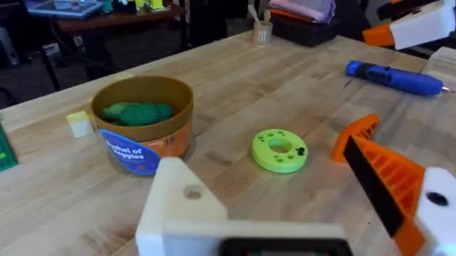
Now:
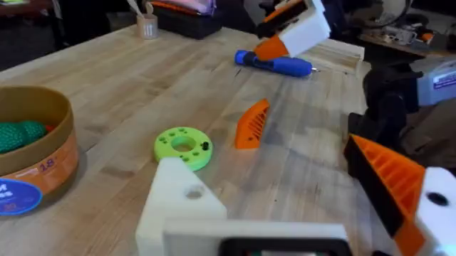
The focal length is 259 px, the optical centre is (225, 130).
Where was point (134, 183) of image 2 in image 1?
[230, 171]
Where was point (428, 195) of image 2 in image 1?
on the gripper
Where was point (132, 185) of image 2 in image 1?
[228, 172]
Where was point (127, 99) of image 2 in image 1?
[234, 97]
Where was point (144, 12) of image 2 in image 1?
[262, 19]
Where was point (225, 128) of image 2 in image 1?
[324, 137]
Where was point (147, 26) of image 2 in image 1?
[261, 32]
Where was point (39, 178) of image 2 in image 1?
[163, 149]
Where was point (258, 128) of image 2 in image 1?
hidden
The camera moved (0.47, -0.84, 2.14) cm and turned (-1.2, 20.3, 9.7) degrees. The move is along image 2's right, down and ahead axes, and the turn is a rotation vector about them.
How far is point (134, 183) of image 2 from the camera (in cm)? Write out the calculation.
In image 1: (230, 171)
Lens distortion: small
Without the rotation = (230, 171) rotated by (1.2, -20.3, -9.7) degrees = (142, 174)
Shift in y = 174 - 183 = -9 px, too small to triangulate
Estimated depth ≈ 35.1 cm
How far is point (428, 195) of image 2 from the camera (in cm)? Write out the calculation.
In image 1: it moves with the camera, so can't triangulate
Estimated depth ≈ 11.2 cm
